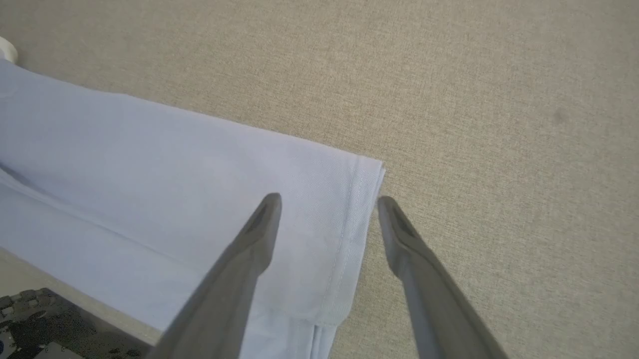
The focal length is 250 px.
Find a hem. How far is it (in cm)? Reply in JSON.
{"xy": [349, 234], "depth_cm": 17.6}
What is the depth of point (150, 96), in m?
0.215
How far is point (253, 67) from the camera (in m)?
0.216
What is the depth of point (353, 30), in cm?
22.4
